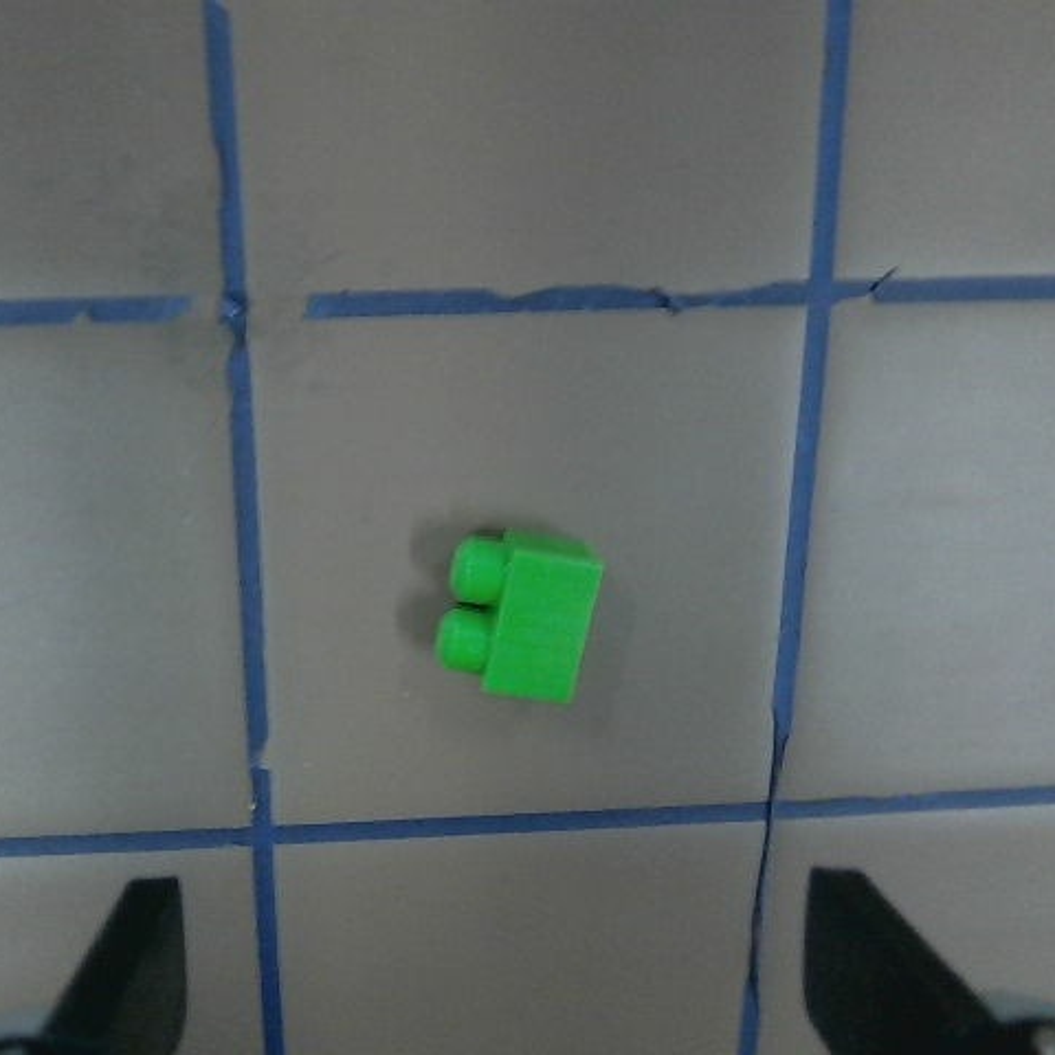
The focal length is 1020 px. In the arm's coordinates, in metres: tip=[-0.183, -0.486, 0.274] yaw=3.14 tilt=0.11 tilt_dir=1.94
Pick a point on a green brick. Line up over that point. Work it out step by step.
Green brick: at (519, 618)
Where the gripper would land: (414, 521)
Gap right in the image ≈ 0.040 m
Gap up in the image ≈ -0.036 m
Image right, in the arm's axes = (cos(yaw), sin(yaw)) = (cos(3.14), sin(3.14)) = (-1.000, 0.002)
Image up, in the arm's axes = (-sin(yaw), cos(yaw)) = (-0.002, -1.000)
Move = gap right × image right + gap up × image up = 0.040 × (-1.000, 0.002) + (-0.036) × (-0.002, -1.000) = (-0.040, 0.036) m
Target = tip + move = (-0.183, -0.486) + (-0.040, 0.036) = (-0.223, -0.450) m
Distance to move = √((-0.040)² + 0.036²) = 0.054 m
Lined up to begin with (within 0.02 m)? 0.054 ≥ 0.02, so no
